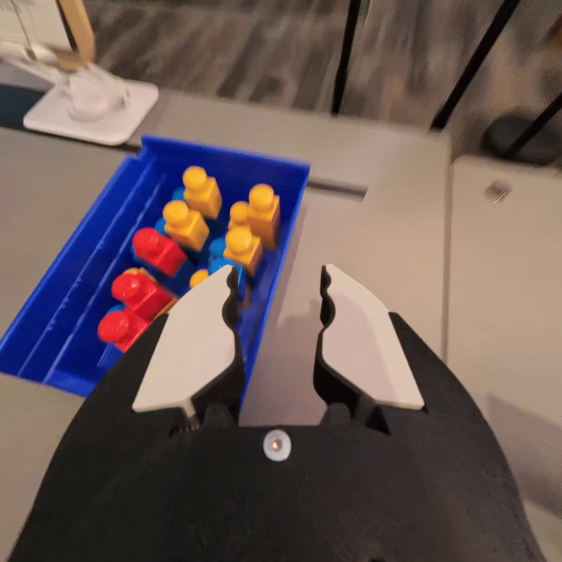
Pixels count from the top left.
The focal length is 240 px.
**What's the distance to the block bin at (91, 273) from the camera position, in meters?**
It's 0.259 m away.

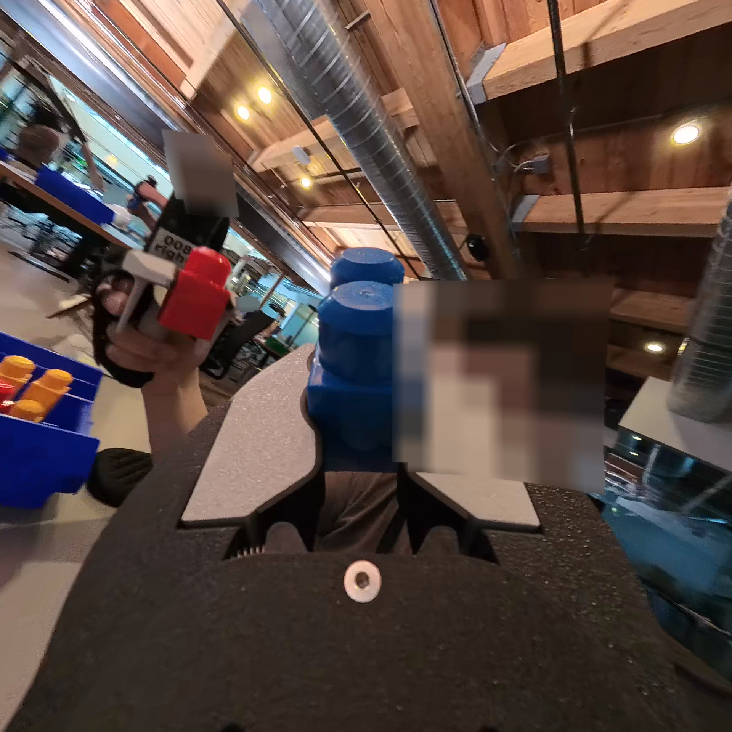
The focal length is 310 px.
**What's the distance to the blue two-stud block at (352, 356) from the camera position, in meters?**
It's 0.079 m away.

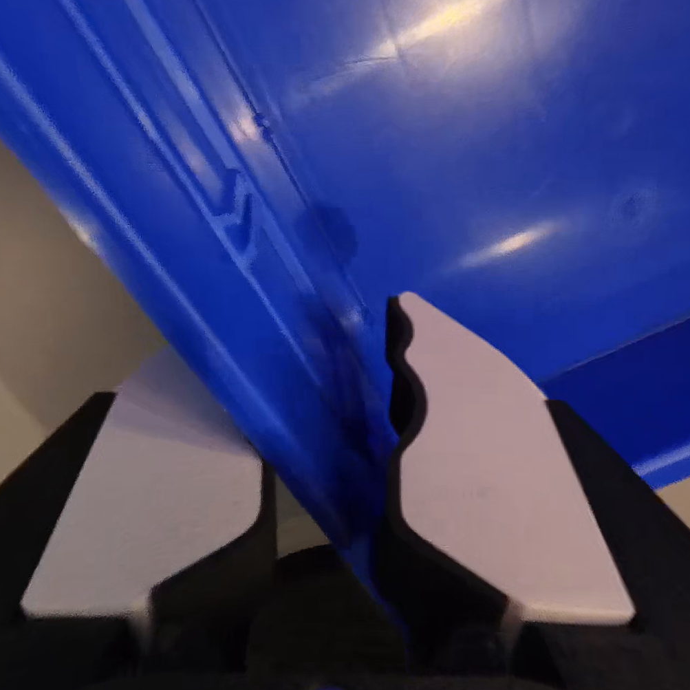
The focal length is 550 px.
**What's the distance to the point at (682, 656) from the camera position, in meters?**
It's 0.060 m away.

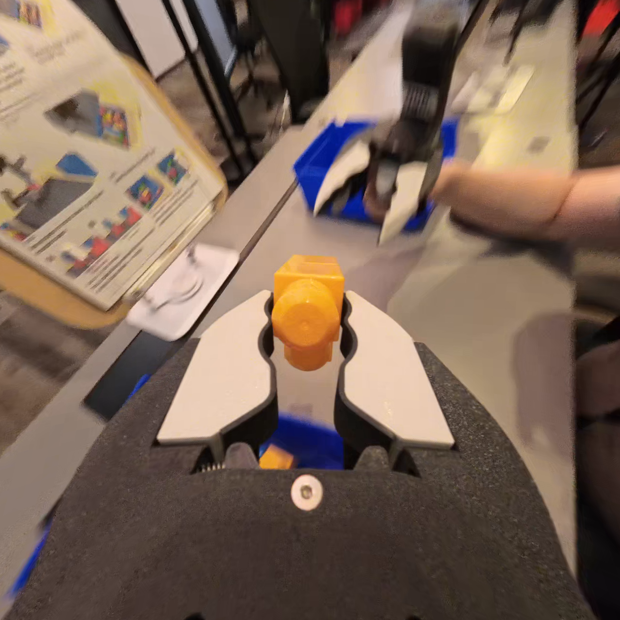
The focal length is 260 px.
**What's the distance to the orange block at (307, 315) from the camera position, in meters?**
It's 0.102 m away.

